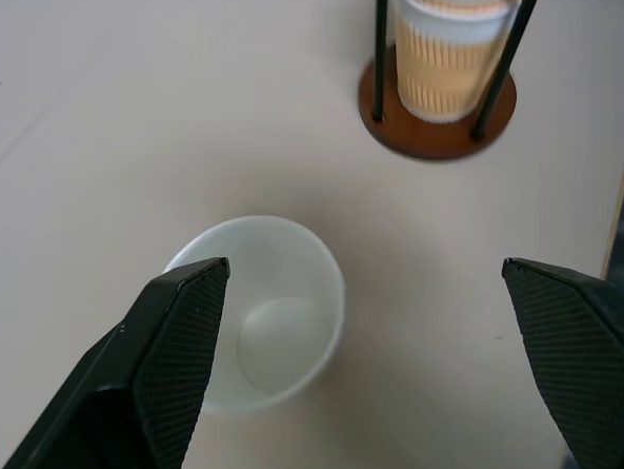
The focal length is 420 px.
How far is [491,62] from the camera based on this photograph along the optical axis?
21.9cm

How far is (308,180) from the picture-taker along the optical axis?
0.899ft

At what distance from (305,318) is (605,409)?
179mm

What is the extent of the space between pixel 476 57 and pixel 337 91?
0.362ft

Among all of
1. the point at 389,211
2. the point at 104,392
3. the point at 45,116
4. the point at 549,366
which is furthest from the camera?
the point at 45,116

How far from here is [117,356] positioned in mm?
62

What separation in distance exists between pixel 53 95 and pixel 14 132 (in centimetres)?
4.1

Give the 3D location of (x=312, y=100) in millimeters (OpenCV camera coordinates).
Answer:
(0, -96, 299)

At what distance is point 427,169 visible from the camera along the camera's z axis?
0.875ft

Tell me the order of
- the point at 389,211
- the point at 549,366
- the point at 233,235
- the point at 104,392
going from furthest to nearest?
the point at 389,211, the point at 233,235, the point at 549,366, the point at 104,392

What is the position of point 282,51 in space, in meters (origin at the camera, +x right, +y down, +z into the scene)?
(-0.023, -0.141, 0.321)

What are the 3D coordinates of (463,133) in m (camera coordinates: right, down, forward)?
(0.097, -0.065, 0.263)

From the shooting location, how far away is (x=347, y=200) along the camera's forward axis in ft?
0.870

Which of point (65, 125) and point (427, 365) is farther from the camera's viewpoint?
point (65, 125)

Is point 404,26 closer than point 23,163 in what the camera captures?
Yes

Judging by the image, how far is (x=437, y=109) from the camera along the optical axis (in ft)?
0.841

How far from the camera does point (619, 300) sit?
0.070m

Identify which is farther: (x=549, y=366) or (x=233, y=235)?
(x=233, y=235)

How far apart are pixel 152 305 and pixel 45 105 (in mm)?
339

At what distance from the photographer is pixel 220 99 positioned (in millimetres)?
310

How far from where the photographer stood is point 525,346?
0.306 feet

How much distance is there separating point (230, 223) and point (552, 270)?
127 millimetres

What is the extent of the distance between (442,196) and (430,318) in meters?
0.079
